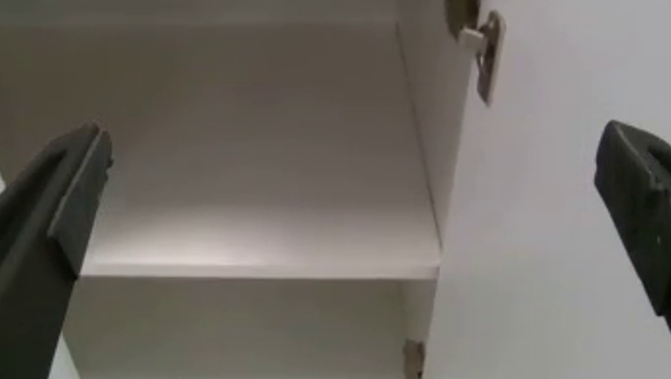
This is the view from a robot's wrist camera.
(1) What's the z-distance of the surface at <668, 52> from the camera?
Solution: ~250 mm
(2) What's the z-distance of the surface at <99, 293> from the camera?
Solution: ~871 mm
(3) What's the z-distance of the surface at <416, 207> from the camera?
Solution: ~632 mm
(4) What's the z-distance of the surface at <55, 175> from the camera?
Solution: ~107 mm
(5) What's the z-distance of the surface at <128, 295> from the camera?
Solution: ~869 mm
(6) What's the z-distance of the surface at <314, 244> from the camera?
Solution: ~593 mm
